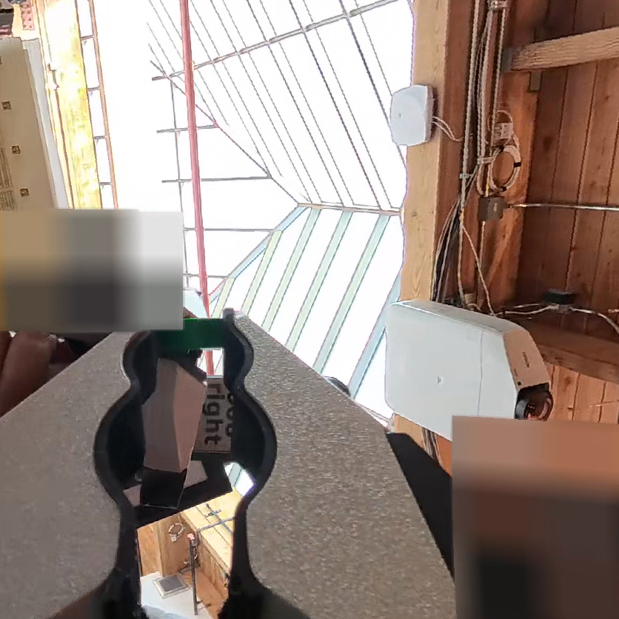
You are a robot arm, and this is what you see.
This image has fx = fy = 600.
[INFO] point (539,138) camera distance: 321.6 cm
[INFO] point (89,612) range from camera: 6.2 cm
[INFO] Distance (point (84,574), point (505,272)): 343.1 cm
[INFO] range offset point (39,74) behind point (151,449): 61.0 cm
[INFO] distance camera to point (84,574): 6.5 cm
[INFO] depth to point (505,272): 335.5 cm
